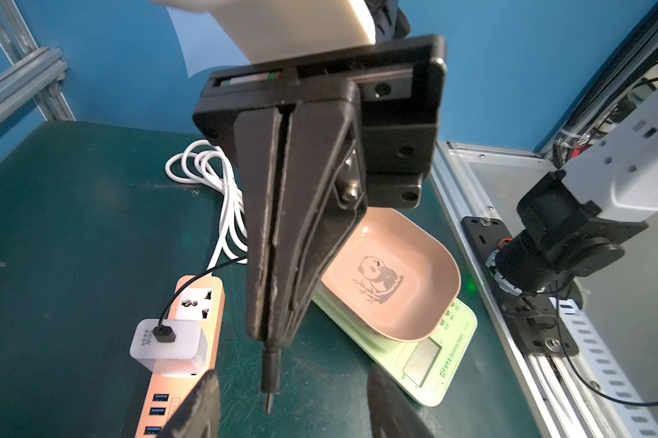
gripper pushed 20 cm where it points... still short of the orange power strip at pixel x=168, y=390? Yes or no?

No.

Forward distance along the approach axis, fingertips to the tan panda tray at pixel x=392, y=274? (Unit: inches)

7.5 in.

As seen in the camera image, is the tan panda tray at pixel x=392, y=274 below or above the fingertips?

Above.

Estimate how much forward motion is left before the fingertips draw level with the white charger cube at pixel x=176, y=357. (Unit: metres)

0.072 m.

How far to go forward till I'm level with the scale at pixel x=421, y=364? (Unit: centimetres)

11.9 cm.

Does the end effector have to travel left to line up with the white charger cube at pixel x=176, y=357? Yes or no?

Yes.

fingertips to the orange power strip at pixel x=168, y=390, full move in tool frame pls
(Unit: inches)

Left 4.2 in, then down 5.4 in, then forward 3.2 in.

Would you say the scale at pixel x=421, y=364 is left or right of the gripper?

Right.

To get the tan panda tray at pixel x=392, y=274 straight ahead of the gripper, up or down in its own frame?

Down.

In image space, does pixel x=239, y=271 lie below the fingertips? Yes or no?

No.

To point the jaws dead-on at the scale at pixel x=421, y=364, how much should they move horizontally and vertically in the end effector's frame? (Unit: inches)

Right 5.2 in, then down 6.2 in.

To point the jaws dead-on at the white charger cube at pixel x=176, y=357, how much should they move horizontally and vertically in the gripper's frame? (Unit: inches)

Left 3.4 in, then down 3.4 in.

